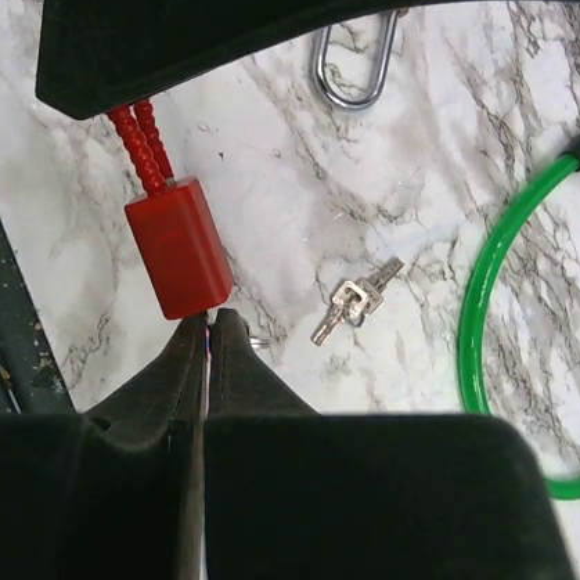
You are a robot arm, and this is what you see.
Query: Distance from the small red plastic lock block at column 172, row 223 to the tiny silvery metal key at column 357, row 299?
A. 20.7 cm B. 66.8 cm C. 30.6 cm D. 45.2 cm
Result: A.
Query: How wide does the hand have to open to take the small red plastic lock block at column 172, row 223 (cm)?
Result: 1.9 cm
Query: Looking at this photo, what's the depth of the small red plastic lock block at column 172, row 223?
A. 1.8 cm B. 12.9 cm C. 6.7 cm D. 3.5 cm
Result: B.
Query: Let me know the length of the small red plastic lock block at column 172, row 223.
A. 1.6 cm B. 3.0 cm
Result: B.
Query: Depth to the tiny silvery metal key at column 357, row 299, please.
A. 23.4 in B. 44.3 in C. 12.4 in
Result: C.
